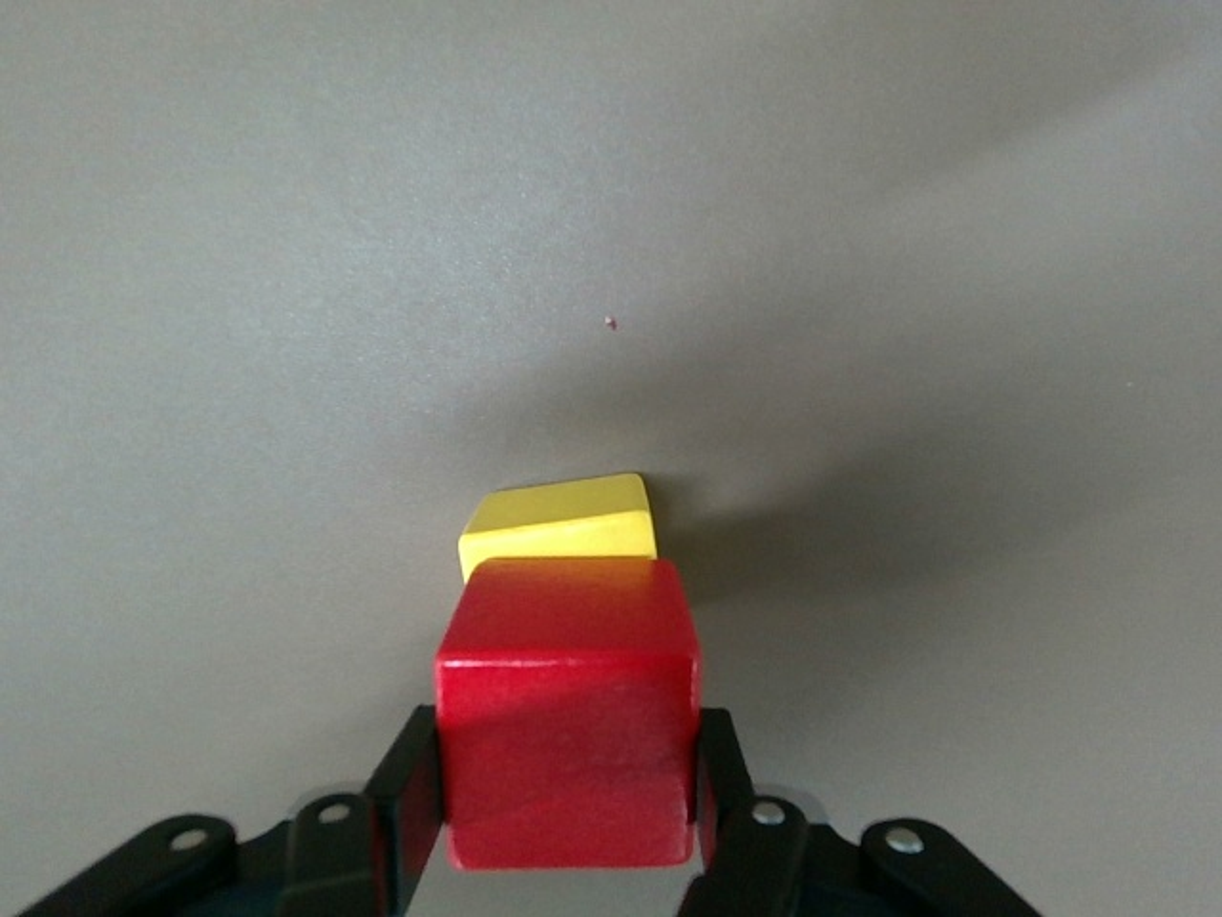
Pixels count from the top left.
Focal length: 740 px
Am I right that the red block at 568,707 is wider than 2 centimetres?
yes
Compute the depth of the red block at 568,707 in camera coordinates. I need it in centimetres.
around 14.3 centimetres
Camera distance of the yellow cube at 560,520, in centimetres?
around 19.3 centimetres
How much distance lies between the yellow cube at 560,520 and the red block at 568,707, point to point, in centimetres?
around 6.0 centimetres
